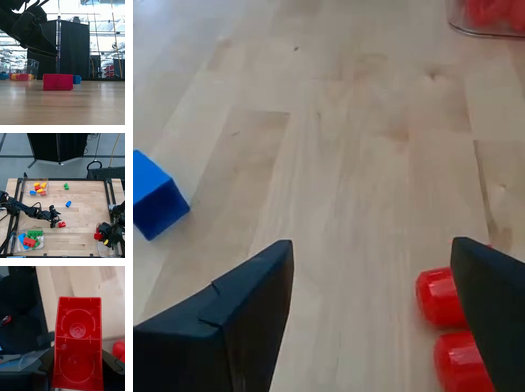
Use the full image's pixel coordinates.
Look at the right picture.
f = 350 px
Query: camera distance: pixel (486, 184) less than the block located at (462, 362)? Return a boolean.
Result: False
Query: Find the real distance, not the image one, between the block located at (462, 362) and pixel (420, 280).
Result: 0.041 metres.
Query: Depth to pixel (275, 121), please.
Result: 0.278 metres.
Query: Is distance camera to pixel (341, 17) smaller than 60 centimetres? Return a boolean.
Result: True
